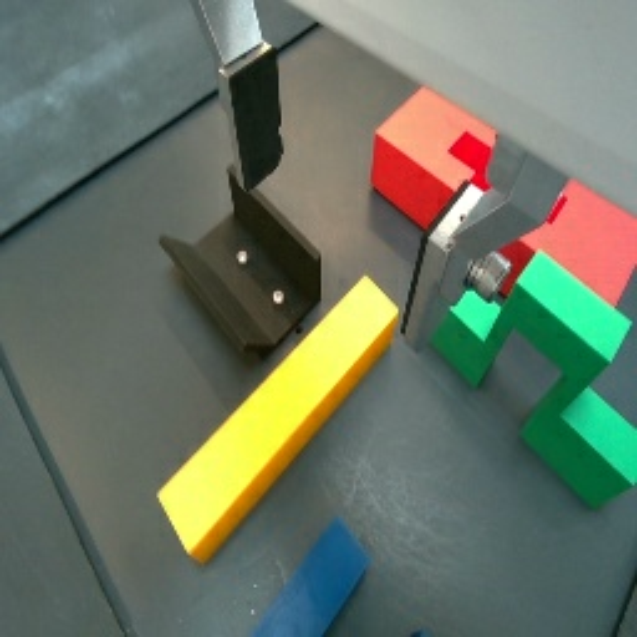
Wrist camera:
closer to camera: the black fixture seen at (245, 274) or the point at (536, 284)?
point at (536, 284)
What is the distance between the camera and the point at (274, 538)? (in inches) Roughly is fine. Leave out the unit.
11
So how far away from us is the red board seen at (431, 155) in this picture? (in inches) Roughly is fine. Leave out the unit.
14
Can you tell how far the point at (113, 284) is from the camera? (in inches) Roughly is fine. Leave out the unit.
15
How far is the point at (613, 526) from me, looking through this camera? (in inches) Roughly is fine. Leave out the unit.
11
